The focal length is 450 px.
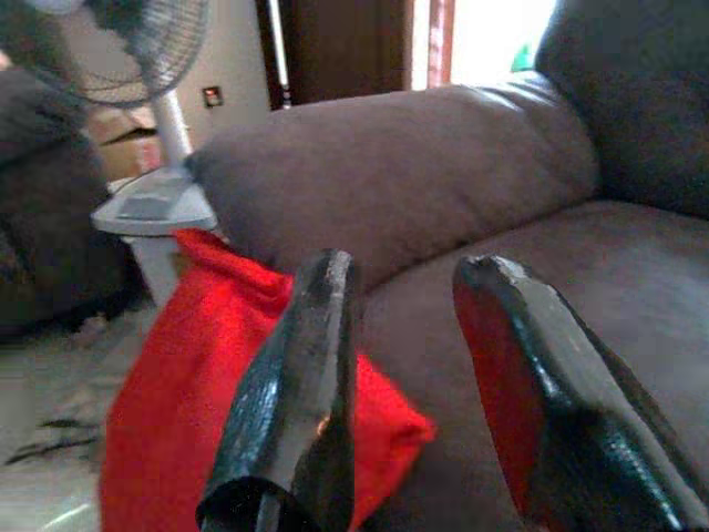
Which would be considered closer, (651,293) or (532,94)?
(651,293)

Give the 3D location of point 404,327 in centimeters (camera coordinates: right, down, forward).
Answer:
(4.6, 6.2, 41.2)

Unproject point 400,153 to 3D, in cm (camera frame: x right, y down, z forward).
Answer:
(5.0, -11.7, 49.2)

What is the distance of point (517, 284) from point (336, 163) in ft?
1.317

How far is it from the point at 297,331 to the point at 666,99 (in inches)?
26.60

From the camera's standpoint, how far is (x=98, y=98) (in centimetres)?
69.2

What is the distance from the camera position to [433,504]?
32.3 cm

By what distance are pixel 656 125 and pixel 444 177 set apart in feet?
1.013

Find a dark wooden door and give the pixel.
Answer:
(338, 50)

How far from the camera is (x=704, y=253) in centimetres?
46.4

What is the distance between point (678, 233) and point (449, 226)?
26.2cm

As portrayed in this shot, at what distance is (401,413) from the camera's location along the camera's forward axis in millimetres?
258

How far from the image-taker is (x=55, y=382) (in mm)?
951

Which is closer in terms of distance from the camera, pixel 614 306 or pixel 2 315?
pixel 614 306

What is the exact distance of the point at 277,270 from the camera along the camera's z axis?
1.401ft

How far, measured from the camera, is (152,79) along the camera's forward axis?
0.668 meters

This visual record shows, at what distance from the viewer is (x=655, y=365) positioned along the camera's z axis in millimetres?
335

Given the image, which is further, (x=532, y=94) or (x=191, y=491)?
(x=532, y=94)
